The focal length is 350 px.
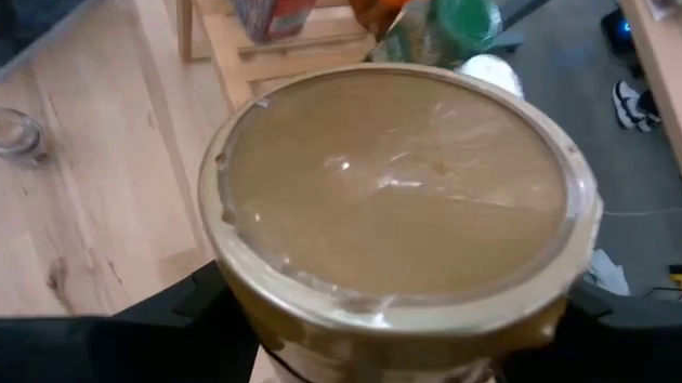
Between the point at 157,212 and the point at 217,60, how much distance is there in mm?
195

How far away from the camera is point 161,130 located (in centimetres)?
38.2

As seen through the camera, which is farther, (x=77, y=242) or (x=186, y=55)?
(x=186, y=55)

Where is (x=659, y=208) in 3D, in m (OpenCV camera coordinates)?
(1.828, 0.096, 2.012)

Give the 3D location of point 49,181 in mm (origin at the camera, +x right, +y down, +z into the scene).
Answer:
(-279, -10, 335)

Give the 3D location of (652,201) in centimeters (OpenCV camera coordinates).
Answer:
(176.6, 5.8, 199.0)

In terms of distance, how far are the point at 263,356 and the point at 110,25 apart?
397 mm

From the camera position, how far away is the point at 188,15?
328mm

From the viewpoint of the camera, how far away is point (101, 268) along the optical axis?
1.112ft

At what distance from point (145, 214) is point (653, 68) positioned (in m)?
0.99

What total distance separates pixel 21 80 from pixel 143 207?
0.17 meters

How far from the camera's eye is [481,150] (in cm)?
8.3

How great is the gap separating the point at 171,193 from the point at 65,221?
9.6cm

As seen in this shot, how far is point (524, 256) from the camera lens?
0.07 m

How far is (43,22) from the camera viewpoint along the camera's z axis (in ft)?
1.15

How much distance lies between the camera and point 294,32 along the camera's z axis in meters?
0.26

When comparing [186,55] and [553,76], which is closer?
[186,55]

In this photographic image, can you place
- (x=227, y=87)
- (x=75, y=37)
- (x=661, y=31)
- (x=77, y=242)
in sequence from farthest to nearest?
(x=661, y=31), (x=75, y=37), (x=77, y=242), (x=227, y=87)

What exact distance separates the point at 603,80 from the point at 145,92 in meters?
2.37

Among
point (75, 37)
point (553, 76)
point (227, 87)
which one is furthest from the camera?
point (553, 76)

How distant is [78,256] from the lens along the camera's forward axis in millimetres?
333

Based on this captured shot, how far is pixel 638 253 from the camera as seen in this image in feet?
6.11

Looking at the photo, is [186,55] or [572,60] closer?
[186,55]
